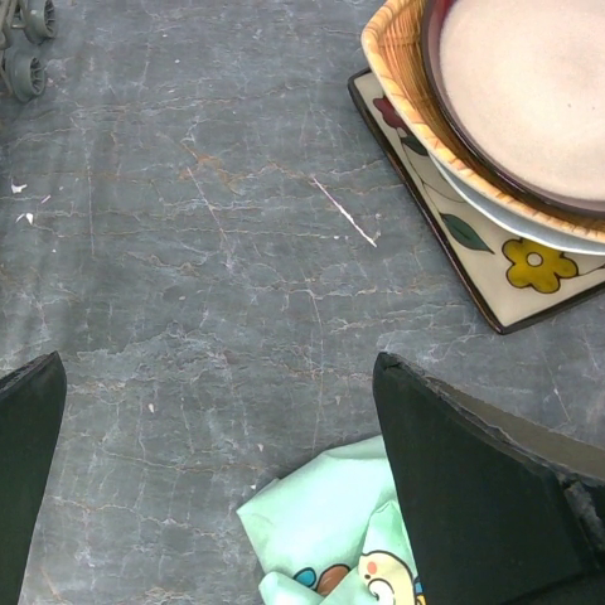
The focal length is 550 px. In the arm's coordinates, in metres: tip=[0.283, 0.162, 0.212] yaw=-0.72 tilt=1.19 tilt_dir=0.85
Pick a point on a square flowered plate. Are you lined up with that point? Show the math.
Square flowered plate: pixel (512, 272)
Where the gripper would land if lowered straight down: (220, 428)
Gap right in the image ≈ 0.194 m
Gap up in the image ≈ 0.099 m
Image right, in the arm's axes = (cos(yaw), sin(yaw)) = (cos(-0.72), sin(-0.72)) = (0.752, -0.659)
Image up, in the arm's axes = (-sin(yaw), cos(yaw)) = (0.659, 0.752)
Move = gap right × image right + gap up × image up = 0.194 × (0.752, -0.659) + 0.099 × (0.659, 0.752) = (0.211, -0.053) m
New position = tip + move = (0.283, 0.162) + (0.211, -0.053) = (0.494, 0.109) m
Distance to move = √(0.211² + (-0.053)²) = 0.218 m
Lined up (within 0.02 m)? 0.218 ≥ 0.02, so no
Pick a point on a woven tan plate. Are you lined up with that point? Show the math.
Woven tan plate: pixel (400, 57)
Where the gripper would land if lowered straight down: (220, 428)
Gap right in the image ≈ 0.106 m
Gap up in the image ≈ 0.206 m
Image right, in the arm's axes = (cos(yaw), sin(yaw)) = (cos(-0.72), sin(-0.72)) = (0.752, -0.659)
Image up, in the arm's axes = (-sin(yaw), cos(yaw)) = (0.659, 0.752)
Move = gap right × image right + gap up × image up = 0.106 × (0.752, -0.659) + 0.206 × (0.659, 0.752) = (0.215, 0.085) m
New position = tip + move = (0.283, 0.162) + (0.215, 0.085) = (0.498, 0.247) m
Distance to move = √(0.215² + 0.085²) = 0.231 m
Lined up (within 0.02 m)? 0.231 ≥ 0.02, so no
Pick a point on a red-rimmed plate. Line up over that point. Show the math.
Red-rimmed plate: pixel (581, 95)
Where the gripper would land if lowered straight down: (220, 428)
Gap right in the image ≈ 0.222 m
Gap up in the image ≈ 0.193 m
Image right, in the arm's axes = (cos(yaw), sin(yaw)) = (cos(-0.72), sin(-0.72)) = (0.752, -0.659)
Image up, in the arm's axes = (-sin(yaw), cos(yaw)) = (0.659, 0.752)
Move = gap right × image right + gap up × image up = 0.222 × (0.752, -0.659) + 0.193 × (0.659, 0.752) = (0.294, -0.001) m
New position = tip + move = (0.283, 0.162) + (0.294, -0.001) = (0.577, 0.161) m
Distance to move = √(0.294² + (-0.001)²) = 0.294 m
Lined up before the move (within 0.02 m)? 0.294 ≥ 0.02, so no
